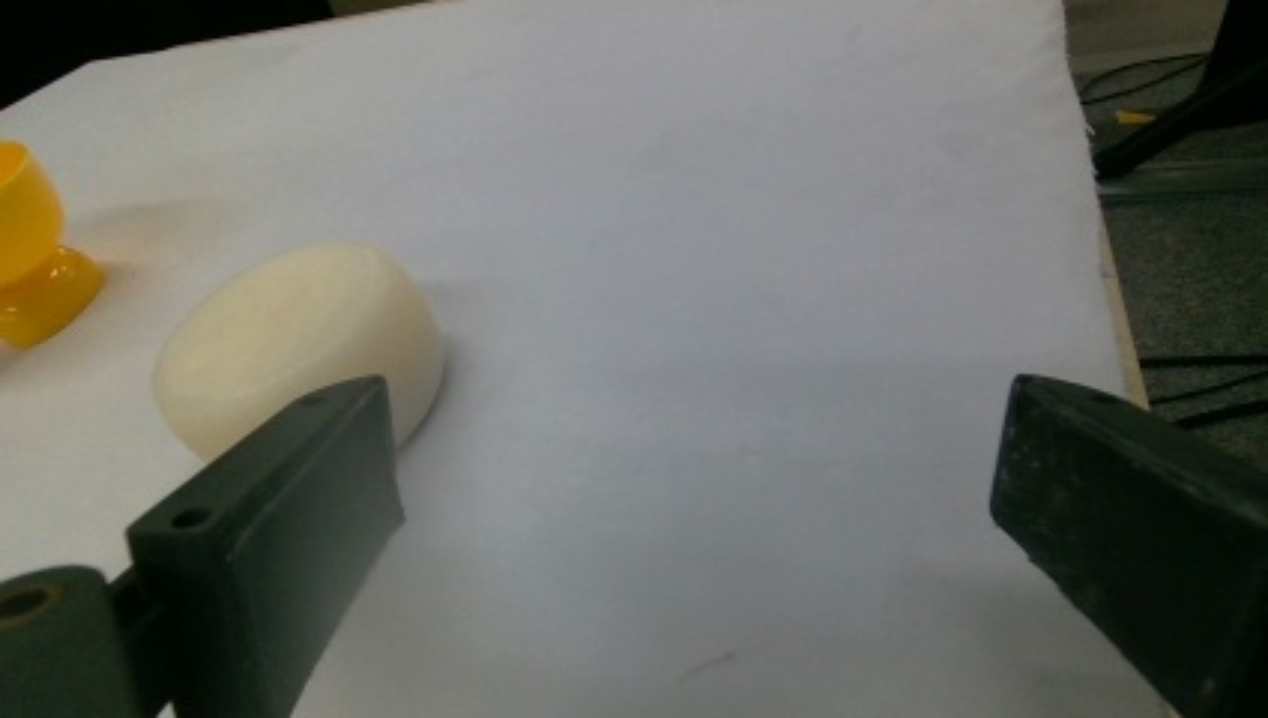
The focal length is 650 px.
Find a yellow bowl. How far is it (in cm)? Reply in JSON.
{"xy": [49, 276], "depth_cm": 25.6}
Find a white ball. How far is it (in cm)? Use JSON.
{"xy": [318, 321], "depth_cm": 15.4}
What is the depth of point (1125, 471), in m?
0.069
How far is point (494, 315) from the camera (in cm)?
19.7
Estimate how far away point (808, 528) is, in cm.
12.8
